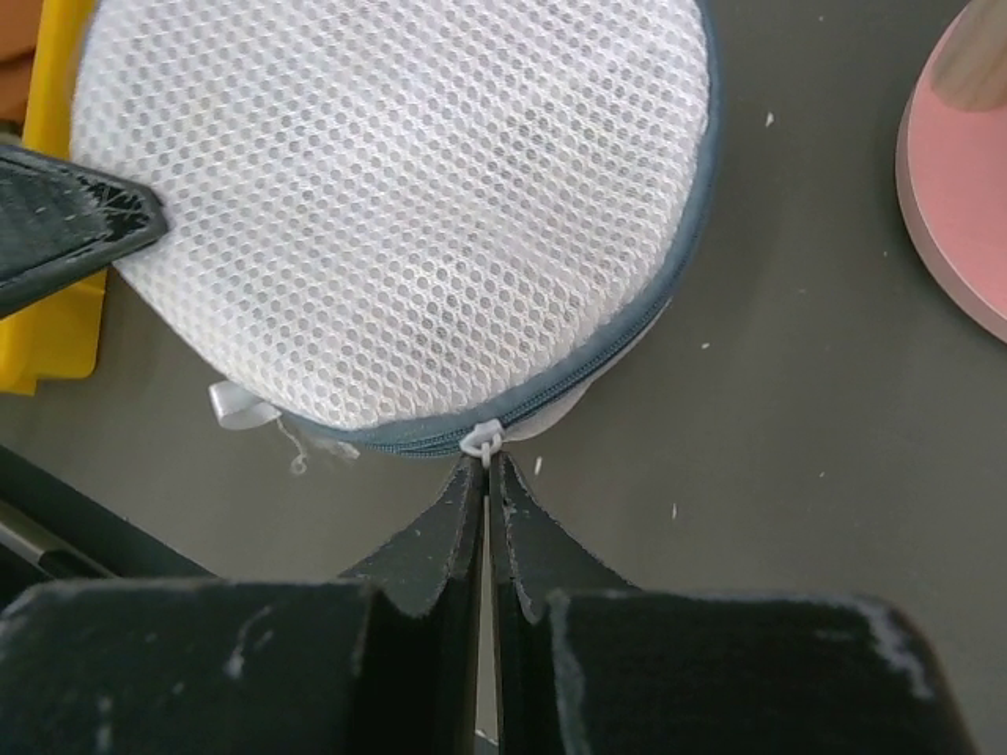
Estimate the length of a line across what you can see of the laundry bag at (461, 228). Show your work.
Physical span ≈ 12.8 cm
Edge pixels: (172, 228), (699, 228)
Span in the image = 699 - 172 = 527 px
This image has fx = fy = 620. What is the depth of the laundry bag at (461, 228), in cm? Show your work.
Depth = focal length · physical span / span in the image = 620 · 12.8 / 527 = 15.1 cm
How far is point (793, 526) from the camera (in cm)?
24.4
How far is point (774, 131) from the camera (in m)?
0.271
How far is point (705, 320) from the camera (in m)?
0.267
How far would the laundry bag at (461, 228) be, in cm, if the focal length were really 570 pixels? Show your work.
Depth = focal length · physical span / span in the image = 570 · 12.8 / 527 = 13.8 cm
